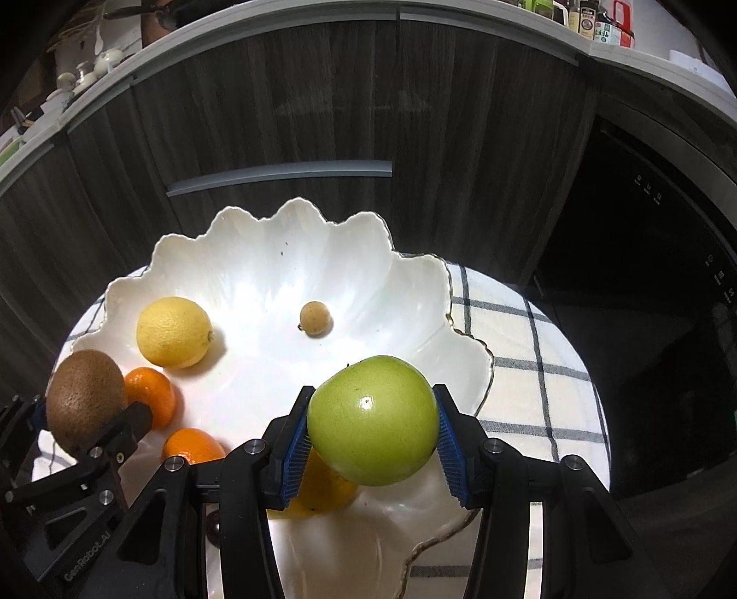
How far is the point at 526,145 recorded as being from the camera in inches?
17.68

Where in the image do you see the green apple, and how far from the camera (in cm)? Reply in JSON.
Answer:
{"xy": [373, 419], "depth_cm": 8.1}

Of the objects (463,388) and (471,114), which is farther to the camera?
(471,114)

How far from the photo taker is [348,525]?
125 millimetres

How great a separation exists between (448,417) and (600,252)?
59.7 centimetres

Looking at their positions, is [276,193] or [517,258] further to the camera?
[517,258]

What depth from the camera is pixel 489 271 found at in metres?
0.749

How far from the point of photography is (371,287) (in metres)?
0.195

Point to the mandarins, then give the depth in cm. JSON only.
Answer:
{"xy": [152, 396], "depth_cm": 14.3}

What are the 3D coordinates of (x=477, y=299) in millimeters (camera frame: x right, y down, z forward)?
(92, -16, 239)

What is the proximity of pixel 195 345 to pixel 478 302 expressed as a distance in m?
0.228

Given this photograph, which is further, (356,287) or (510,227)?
(510,227)

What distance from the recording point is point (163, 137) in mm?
429

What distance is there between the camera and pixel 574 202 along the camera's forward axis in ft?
1.539

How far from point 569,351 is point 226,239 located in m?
0.310

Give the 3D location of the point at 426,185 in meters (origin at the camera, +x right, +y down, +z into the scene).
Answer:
(0.117, -0.285, 0.563)

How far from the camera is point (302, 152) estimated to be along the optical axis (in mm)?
512

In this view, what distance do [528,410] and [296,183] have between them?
1.971ft

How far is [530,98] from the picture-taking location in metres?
0.362
